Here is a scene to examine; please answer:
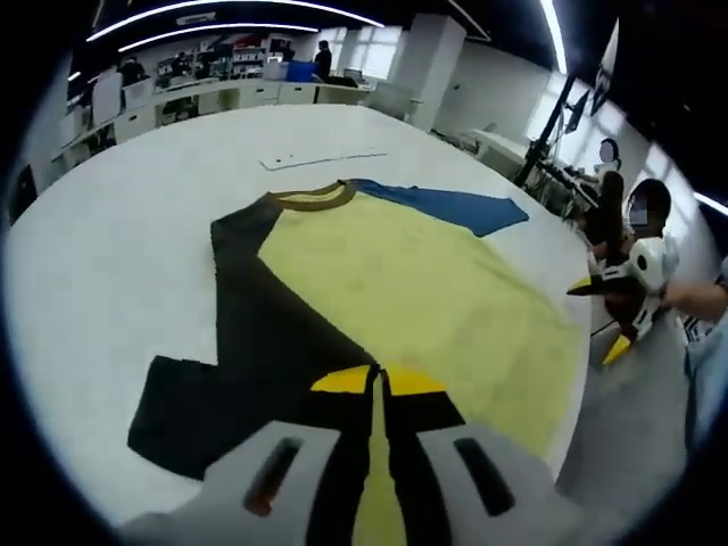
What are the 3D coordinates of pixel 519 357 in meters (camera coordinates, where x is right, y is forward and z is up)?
(0.157, 0.213, -0.096)

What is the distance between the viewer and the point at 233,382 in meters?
0.14

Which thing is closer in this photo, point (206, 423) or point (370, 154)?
point (206, 423)

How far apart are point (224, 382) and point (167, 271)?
0.452 ft

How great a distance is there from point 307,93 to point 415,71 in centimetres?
243.7

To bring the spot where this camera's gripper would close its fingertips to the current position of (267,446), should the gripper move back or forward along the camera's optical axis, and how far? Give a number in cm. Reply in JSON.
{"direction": "back", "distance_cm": 7.4}

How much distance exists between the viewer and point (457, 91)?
3.58m

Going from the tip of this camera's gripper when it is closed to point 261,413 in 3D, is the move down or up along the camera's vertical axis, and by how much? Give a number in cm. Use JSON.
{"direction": "down", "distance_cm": 4.6}

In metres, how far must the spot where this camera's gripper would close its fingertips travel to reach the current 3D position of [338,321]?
0.07

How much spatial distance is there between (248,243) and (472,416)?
0.862 feet

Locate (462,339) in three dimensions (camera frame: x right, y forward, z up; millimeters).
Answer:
(85, 215, -68)

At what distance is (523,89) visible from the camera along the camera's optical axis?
2801mm

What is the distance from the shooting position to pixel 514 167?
6.355ft

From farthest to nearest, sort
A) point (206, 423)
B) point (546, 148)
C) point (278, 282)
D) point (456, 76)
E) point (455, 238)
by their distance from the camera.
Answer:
point (456, 76), point (546, 148), point (455, 238), point (278, 282), point (206, 423)

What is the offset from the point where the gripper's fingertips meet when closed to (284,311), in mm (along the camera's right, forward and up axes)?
(-68, 55, 17)

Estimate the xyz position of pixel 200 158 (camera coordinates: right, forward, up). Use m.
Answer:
(-0.334, 0.336, 0.212)

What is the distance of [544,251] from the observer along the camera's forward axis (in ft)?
1.32

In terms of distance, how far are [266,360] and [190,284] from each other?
112mm

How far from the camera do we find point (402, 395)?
0.278 feet

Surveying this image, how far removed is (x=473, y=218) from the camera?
1.270 feet

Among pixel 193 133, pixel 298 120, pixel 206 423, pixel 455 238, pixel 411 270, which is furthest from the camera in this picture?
pixel 298 120

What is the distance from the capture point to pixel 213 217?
0.24 m

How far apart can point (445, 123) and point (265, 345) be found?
16.988ft

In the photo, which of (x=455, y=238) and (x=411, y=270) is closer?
(x=411, y=270)

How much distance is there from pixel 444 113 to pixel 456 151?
4.42 metres

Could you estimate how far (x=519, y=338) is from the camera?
0.759 ft

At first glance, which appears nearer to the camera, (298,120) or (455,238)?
(455,238)
